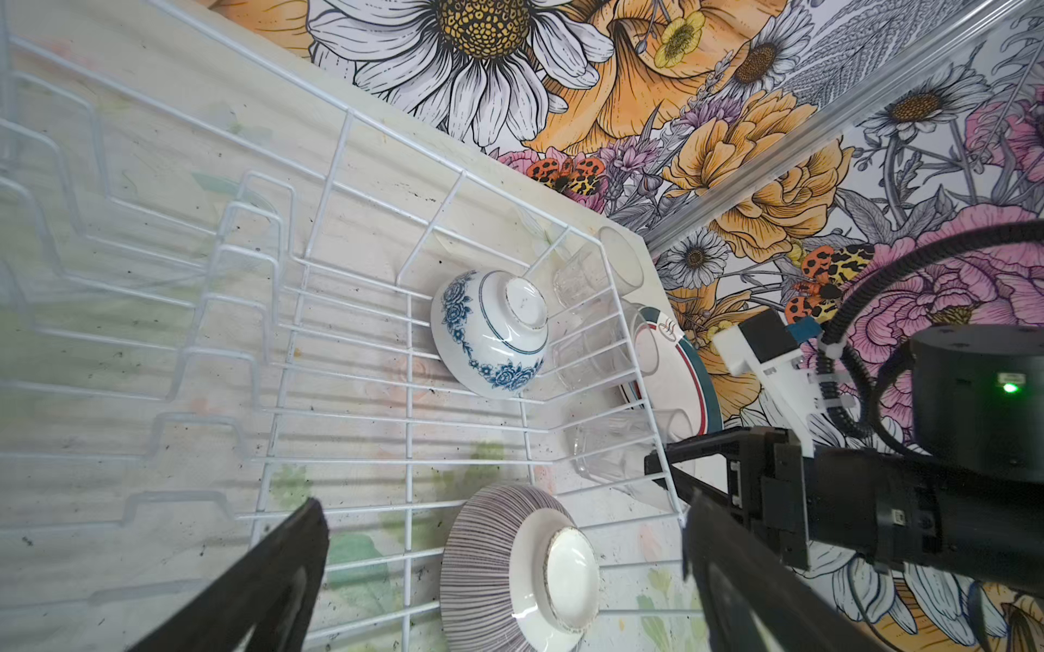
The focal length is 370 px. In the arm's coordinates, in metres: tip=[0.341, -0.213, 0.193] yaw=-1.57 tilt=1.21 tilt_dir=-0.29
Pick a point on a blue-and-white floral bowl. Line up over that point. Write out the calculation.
Blue-and-white floral bowl: at (487, 306)
Spot straight below the gripper: (310, 573)
Offset right in the picture ≈ 0.062 m
Offset up in the picture ≈ 0.161 m
Picture right, in the arm's axes = (cos(yaw), sin(yaw)) = (cos(-1.57), sin(-1.57)) = (0.001, -1.000)
Picture up, in the arm's axes = (-sin(yaw), cos(yaw)) = (1.000, 0.001)
Move = offset right * picture right + offset up * picture up = 0.062 * (0.001, -1.000) + 0.161 * (1.000, 0.001) = (0.161, -0.062) m
Target = tip + move = (0.341, -0.213) + (0.161, -0.062) = (0.502, -0.275) m
Length of the move = sqrt(0.161^2 + (-0.062)^2) = 0.173 m
Lined up before the move (within 0.02 m)? 0.173 >= 0.02, so no
